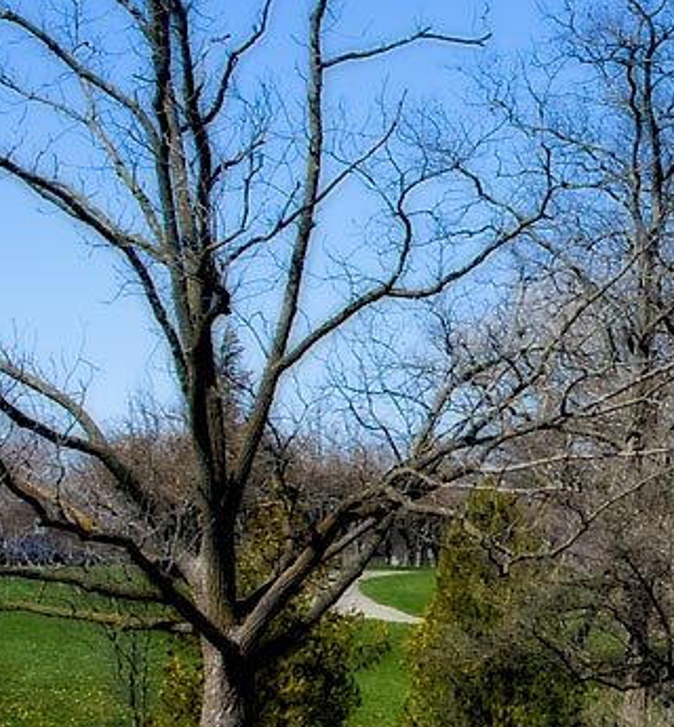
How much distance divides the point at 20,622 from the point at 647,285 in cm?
2308

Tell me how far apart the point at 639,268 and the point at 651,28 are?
811 cm

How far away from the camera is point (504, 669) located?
19396 millimetres

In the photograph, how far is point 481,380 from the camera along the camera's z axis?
10.7 meters

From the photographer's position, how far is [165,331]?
36.1 feet

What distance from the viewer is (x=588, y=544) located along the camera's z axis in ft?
58.1

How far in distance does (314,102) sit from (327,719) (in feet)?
24.5

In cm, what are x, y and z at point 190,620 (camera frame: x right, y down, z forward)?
(-106, 186, 1032)

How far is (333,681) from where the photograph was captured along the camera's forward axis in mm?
15844

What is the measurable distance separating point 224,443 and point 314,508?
110cm

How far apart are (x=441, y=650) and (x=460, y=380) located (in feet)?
31.1

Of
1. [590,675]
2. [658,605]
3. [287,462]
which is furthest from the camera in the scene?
[590,675]

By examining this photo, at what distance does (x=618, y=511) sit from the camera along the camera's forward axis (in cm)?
1700

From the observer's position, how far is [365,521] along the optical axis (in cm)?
1141

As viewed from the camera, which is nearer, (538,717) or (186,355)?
(186,355)

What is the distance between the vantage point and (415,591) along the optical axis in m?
52.8

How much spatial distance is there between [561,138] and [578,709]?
33.7 feet

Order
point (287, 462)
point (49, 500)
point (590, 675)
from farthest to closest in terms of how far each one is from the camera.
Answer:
point (590, 675)
point (287, 462)
point (49, 500)

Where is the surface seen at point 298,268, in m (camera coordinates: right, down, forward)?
(-0.29, -0.72, 11.07)

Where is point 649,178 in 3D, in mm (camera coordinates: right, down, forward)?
(6207, -3676, 28342)

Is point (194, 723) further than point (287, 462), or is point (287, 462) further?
point (194, 723)

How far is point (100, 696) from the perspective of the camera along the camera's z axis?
89.7 ft

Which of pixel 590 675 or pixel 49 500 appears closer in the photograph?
pixel 49 500
